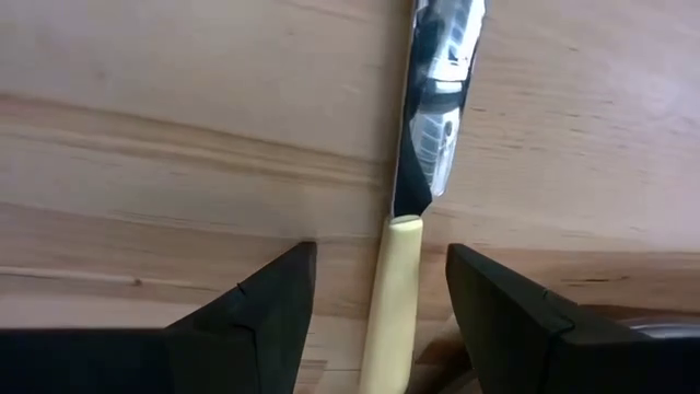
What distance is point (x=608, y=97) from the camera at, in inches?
3.0
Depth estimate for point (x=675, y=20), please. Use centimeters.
6.8
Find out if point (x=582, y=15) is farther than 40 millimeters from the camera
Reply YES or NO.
YES.
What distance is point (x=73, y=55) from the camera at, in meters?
0.063
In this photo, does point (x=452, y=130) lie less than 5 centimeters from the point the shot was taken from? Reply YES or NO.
NO.
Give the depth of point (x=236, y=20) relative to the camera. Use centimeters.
6.2
